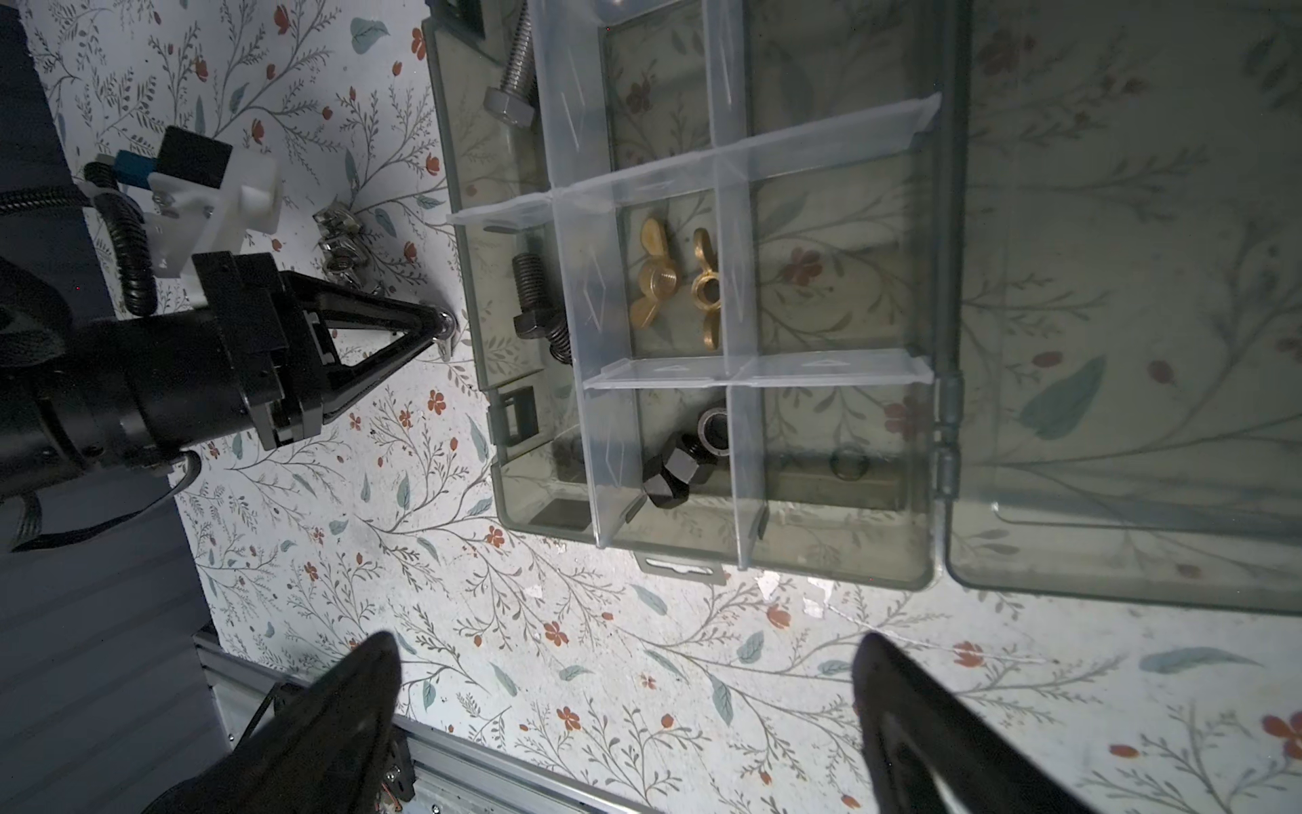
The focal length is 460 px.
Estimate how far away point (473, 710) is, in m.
0.37
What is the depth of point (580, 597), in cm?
29.6
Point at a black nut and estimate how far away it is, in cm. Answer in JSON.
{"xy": [666, 490], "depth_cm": 22.2}
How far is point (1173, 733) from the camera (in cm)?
17.8
